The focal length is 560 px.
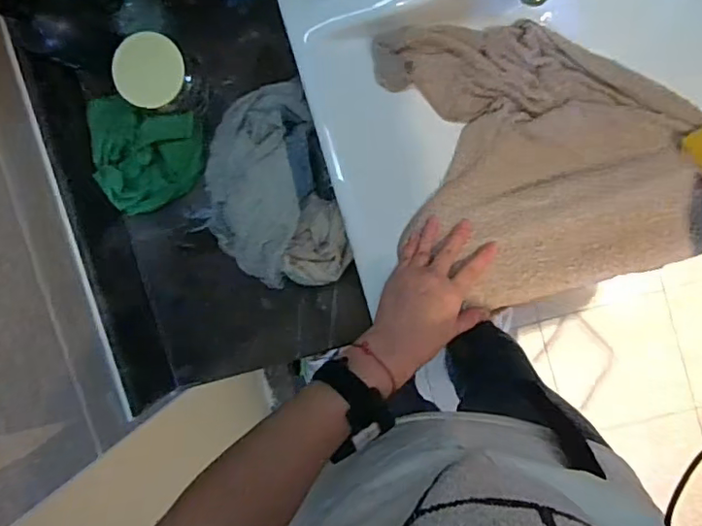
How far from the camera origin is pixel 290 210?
650 mm

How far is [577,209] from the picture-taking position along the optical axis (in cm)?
58.5

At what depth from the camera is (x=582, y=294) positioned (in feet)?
4.58

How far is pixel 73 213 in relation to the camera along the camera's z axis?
26.89 inches

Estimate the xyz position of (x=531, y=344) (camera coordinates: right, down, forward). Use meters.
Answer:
(0.460, 0.205, 1.420)

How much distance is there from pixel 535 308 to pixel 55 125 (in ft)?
3.69

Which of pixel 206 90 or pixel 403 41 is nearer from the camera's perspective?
pixel 403 41

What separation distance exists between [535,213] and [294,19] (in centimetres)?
32.3

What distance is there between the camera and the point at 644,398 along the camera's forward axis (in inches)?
55.47

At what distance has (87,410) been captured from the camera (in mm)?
605

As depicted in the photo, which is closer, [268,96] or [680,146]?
[680,146]

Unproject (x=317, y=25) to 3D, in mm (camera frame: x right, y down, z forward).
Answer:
(-35, -247, 580)

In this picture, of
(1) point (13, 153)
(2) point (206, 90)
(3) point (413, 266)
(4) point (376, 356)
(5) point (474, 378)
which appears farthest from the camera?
(5) point (474, 378)

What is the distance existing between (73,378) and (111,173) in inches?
10.64

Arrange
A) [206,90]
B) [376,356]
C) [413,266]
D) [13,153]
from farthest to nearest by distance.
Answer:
1. [206,90]
2. [13,153]
3. [413,266]
4. [376,356]

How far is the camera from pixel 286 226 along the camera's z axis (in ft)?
2.13

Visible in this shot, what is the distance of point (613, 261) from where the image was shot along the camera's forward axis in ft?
1.84

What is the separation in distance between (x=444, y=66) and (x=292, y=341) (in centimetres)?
40.0

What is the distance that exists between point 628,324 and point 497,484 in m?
1.21

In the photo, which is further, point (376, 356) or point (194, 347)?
point (194, 347)

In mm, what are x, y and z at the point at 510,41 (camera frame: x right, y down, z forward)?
(178, -249, 622)

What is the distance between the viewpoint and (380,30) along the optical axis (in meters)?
0.60

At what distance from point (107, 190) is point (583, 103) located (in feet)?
1.95
